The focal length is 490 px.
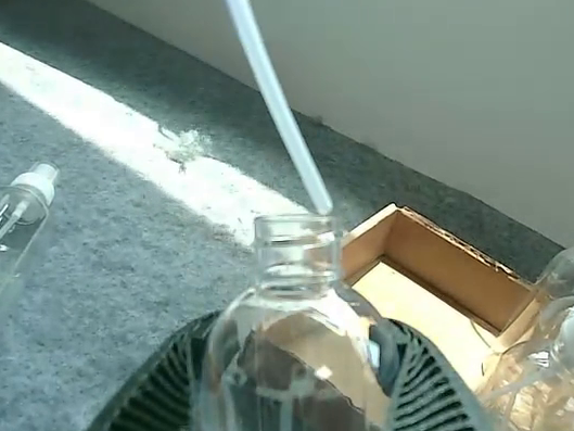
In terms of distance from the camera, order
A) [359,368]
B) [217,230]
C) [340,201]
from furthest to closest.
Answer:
[340,201], [217,230], [359,368]

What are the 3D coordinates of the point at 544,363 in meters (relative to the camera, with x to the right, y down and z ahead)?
(0.091, 0.052, 0.167)

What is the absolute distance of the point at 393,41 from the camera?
0.44 metres

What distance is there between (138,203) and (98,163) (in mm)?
52

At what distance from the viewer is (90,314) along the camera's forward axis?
0.25m

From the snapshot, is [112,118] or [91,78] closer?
[112,118]

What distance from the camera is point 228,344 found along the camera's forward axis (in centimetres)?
10.3

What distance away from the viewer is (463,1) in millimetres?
394

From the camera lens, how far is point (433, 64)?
0.43 metres

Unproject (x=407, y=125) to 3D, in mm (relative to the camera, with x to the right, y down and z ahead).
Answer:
(115, -86, 464)

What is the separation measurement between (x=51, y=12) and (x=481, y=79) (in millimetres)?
461

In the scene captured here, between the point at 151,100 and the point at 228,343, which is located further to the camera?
the point at 151,100

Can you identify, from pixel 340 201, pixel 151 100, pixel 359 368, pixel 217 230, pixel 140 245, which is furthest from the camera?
pixel 151 100

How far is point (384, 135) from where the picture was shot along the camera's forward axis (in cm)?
48.0

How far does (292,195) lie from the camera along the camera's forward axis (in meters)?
0.39

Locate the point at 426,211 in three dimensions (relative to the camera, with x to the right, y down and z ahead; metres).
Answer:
(0.122, -0.004, 0.418)

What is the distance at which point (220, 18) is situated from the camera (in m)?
0.53

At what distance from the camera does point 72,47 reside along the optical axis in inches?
19.97

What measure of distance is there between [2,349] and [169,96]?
0.987ft

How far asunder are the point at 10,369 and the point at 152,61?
0.38 meters

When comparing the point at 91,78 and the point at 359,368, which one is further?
the point at 91,78

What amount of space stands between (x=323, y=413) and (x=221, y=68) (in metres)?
0.50

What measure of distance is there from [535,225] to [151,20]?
470 millimetres
